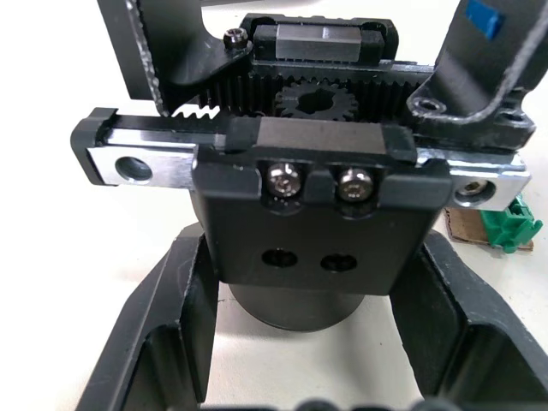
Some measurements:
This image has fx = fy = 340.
Question: Could you estimate how far the surface at (115, 260) is from the camera? In millimeters, please.
Answer: 109

Question: Which is closest to the camera between the surface at (93, 282) and the surface at (127, 309)?
Answer: surface at (127, 309)

Question: Compute the depth of the surface at (164, 312) in camera coordinates. In millimeters, please.
Answer: 60

Question: Now find how far the surface at (93, 282) is from the surface at (127, 309). In millimeters, please.
Answer: 52

Question: Distance between the surface at (115, 260) and the surface at (331, 40) please
In millimeters, please.
Answer: 91

